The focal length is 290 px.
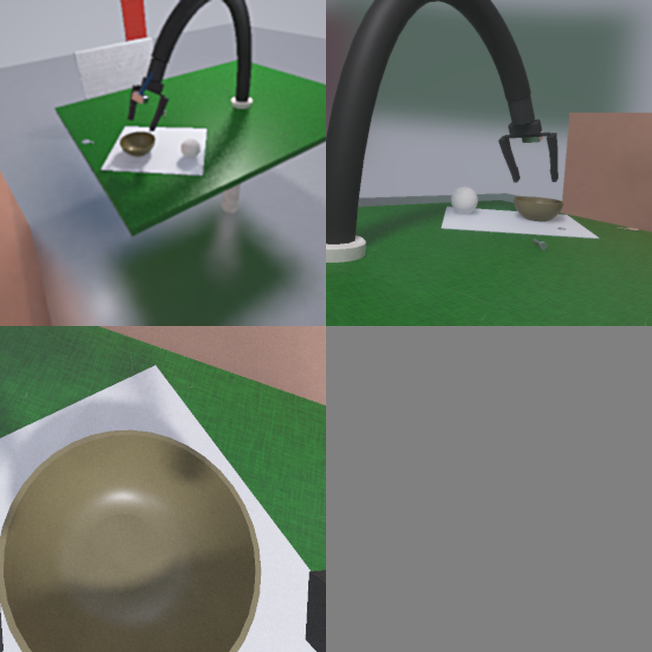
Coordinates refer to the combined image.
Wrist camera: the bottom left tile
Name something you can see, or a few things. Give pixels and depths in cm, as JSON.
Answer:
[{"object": "bowl", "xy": [128, 570], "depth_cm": 18.0}]

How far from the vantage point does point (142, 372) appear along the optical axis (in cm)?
22.4

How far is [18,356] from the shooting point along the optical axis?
0.658 feet

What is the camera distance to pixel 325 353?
61.3cm

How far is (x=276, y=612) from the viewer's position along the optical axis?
0.20 m
